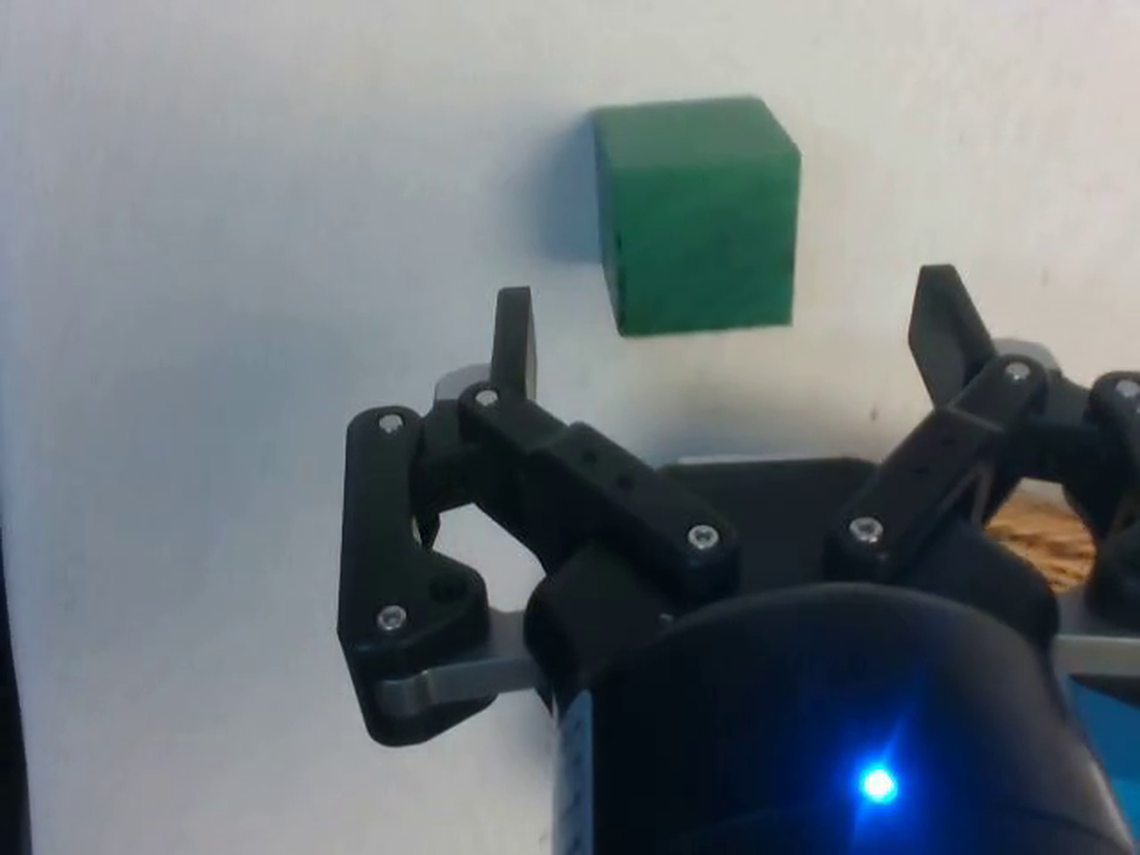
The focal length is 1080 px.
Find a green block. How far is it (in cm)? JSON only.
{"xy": [699, 177], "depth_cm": 27.8}
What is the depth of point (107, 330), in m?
0.347
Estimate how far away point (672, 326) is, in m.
0.301
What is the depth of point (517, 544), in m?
0.405
